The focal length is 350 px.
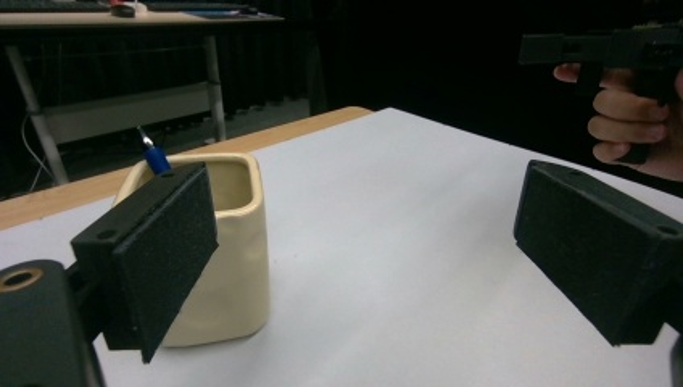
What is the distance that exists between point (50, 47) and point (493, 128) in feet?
6.134

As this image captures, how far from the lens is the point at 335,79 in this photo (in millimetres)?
1487

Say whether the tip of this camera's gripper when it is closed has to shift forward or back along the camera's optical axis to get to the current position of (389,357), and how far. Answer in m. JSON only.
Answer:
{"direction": "forward", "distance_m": 0.133}

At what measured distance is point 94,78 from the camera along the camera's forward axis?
1.702 meters

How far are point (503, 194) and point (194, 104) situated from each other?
1.763 m

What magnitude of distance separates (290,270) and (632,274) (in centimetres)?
26.9

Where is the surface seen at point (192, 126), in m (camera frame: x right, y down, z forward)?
(-1.002, -0.452, 2.342)

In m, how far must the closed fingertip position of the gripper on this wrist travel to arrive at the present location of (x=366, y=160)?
0.411

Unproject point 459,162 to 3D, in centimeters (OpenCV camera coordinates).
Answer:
(17.8, -4.8, 52.8)

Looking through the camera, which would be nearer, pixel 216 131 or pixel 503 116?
pixel 503 116

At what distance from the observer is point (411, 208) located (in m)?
0.405

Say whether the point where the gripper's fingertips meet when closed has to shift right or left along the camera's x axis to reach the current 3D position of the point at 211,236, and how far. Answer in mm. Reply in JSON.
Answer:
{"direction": "left", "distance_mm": 41}

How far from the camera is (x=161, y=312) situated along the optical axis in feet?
0.232

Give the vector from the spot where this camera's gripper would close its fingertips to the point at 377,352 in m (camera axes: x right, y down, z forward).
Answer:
(0.020, 0.115, 0.136)

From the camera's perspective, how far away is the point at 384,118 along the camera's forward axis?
0.686 meters

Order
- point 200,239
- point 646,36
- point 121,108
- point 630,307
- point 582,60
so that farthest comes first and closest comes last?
point 121,108 → point 582,60 → point 646,36 → point 200,239 → point 630,307

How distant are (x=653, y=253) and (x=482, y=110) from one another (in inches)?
40.84

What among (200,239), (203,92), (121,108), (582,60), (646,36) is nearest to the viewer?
(200,239)

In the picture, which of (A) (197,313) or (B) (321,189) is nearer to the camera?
(A) (197,313)

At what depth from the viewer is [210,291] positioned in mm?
212

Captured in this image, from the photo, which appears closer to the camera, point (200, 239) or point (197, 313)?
point (200, 239)

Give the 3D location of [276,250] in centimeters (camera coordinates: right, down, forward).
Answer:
(-6.2, 5.4, 33.1)

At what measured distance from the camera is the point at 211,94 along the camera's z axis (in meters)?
1.813

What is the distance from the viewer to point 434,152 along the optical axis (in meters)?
0.551

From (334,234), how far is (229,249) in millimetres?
169

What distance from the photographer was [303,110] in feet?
9.056

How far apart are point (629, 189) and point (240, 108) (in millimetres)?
2430
